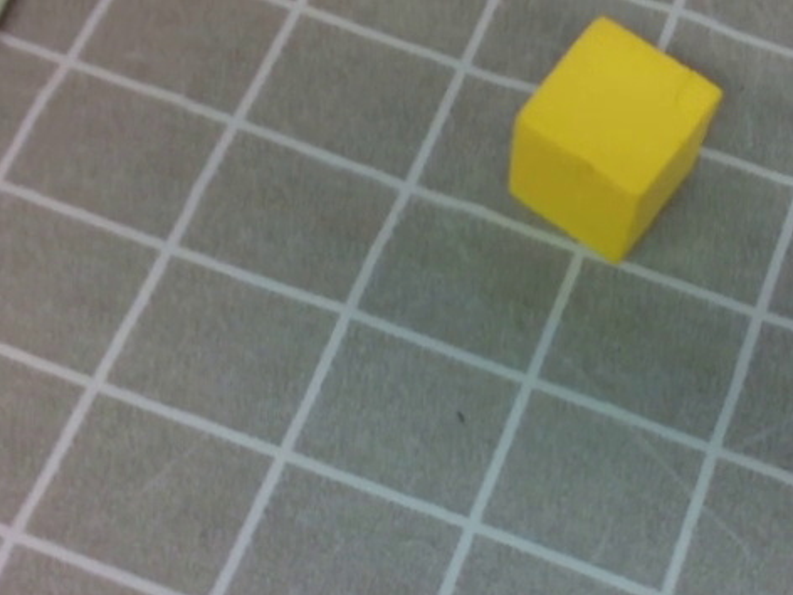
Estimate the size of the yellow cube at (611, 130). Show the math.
True span: about 4.9 cm
Opposite edges: (549, 222), (664, 55)
Span in the image = sqrt((664 - 549)^2 + (222 - 55)^2) = 203 px
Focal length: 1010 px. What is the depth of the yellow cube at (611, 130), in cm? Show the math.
Distance = focal length * true span / span in the image = 1010 * 4.9 / 203 = 24.4 cm
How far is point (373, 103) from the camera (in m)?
0.28
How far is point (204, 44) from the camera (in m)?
0.28
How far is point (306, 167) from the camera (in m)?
0.27
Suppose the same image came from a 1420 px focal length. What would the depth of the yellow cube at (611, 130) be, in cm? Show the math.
Distance = focal length * true span / span in the image = 1420 * 4.9 / 203 = 34.3 cm
